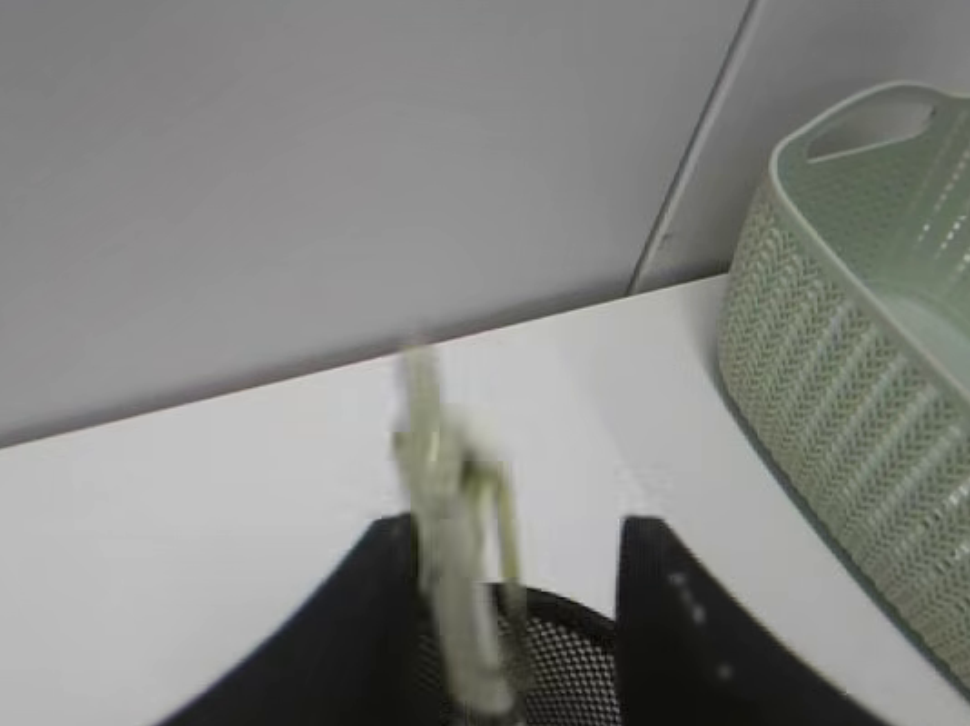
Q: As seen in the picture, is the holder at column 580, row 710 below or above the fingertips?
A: In the picture, the holder at column 580, row 710 is below the fingertips.
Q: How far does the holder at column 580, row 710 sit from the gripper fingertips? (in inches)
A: The fingertips are 2.4 in from the holder at column 580, row 710.
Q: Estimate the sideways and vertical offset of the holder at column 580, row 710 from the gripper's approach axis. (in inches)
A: The in-plane displacement from the gripper axis to the holder at column 580, row 710 amounts to 0.5 in right and 2.0 in down.
